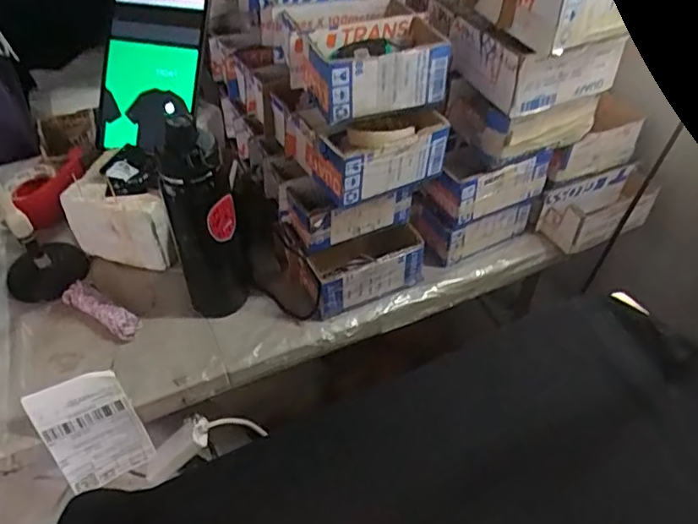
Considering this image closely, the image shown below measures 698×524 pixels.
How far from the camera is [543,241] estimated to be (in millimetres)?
884

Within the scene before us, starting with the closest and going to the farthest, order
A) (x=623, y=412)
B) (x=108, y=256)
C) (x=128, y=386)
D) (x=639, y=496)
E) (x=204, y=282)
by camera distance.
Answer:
1. (x=639, y=496)
2. (x=623, y=412)
3. (x=128, y=386)
4. (x=204, y=282)
5. (x=108, y=256)

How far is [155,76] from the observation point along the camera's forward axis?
2.840 feet

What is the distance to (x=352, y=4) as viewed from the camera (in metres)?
0.752

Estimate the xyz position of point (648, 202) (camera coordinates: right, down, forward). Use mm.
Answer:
(448, -89, 852)

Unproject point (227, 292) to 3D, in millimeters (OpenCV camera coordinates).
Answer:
(-162, 41, 761)

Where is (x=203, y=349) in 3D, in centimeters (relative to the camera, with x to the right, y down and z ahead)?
(-18.4, 11.1, 71.9)

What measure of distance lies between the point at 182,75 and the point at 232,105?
0.092 metres

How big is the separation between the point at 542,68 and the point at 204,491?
55.9 cm

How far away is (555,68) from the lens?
65.4 cm

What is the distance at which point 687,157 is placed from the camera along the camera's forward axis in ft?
2.804

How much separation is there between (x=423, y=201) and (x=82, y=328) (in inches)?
20.06

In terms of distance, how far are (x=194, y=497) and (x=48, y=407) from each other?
0.266m

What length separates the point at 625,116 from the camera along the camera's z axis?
81.0cm

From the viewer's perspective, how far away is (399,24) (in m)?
0.708

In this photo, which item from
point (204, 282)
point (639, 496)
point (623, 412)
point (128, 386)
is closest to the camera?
point (639, 496)

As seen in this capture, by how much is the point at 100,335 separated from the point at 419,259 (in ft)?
1.454

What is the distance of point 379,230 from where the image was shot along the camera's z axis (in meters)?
0.785

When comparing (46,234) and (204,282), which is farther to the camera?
(46,234)

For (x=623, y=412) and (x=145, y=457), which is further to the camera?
(x=145, y=457)

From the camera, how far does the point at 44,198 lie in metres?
0.889

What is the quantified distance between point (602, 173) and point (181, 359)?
0.672 m

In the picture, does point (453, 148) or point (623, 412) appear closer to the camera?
point (623, 412)
